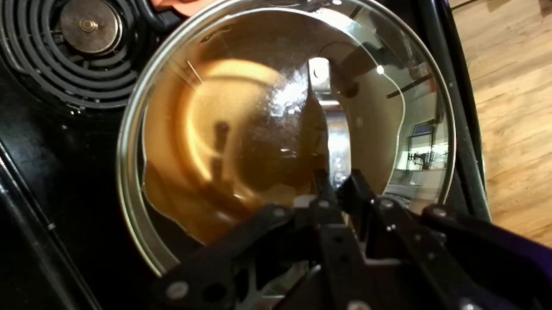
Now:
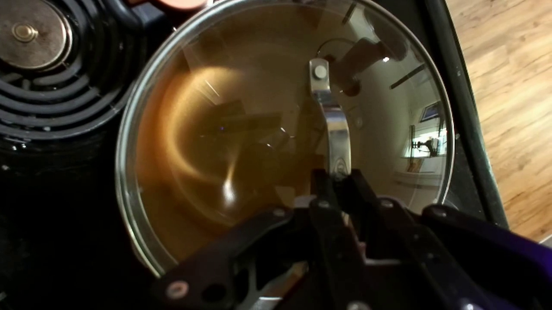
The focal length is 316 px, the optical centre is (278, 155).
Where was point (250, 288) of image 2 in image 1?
on the gripper
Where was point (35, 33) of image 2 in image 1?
[96, 26]
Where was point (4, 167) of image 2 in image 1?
[63, 126]
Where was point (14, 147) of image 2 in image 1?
[72, 112]
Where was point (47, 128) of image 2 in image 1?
[97, 100]
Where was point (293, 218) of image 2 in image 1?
on the gripper
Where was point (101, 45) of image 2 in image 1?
[142, 38]
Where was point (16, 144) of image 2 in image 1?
[74, 109]
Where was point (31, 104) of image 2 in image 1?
[87, 80]
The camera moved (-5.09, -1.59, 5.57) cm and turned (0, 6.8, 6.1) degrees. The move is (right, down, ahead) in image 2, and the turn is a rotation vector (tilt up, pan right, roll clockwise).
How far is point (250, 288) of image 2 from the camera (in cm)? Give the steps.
Same point in image 1: it moves with the camera, so can't triangulate
Depth by eye ≈ 10.3 cm
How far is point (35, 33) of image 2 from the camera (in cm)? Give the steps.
Same point in image 1: (96, 26)
Lens distortion: small
Corrected for the turn = (96, 26) rotated by (0, -6.8, -6.1) degrees = (28, 39)
Parallax in x = 28 - 35 = -7 px, too small to triangulate
Depth by eye ≈ 27.2 cm
